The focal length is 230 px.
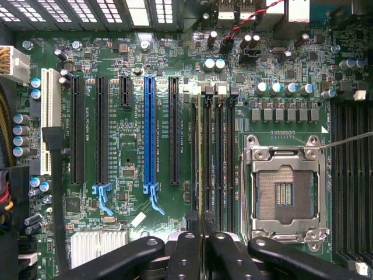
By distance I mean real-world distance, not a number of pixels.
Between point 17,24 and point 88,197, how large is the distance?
0.508ft

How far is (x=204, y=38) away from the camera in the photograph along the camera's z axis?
0.664 ft

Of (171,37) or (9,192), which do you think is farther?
(171,37)

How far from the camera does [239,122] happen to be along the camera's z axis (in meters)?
0.201

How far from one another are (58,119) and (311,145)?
220 millimetres

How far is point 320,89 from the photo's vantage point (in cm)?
20.4

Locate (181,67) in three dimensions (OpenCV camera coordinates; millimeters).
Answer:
(-4, -66, 201)

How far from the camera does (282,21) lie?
18.2 centimetres

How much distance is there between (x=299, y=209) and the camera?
0.199 meters

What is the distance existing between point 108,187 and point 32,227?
0.069 meters

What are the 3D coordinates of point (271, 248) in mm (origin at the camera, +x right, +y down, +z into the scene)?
(37, 45, 98)

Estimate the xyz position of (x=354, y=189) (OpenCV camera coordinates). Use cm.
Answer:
(15.0, 4.1, 20.2)

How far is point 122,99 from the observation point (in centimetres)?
19.1

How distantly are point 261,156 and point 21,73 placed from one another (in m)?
0.210

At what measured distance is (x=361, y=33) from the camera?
208 mm

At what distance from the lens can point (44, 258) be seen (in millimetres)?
194

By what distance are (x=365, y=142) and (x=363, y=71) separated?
2.56 inches

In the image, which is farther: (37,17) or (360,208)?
(360,208)

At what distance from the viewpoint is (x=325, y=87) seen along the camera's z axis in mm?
204

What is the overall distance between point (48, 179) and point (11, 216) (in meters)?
0.036
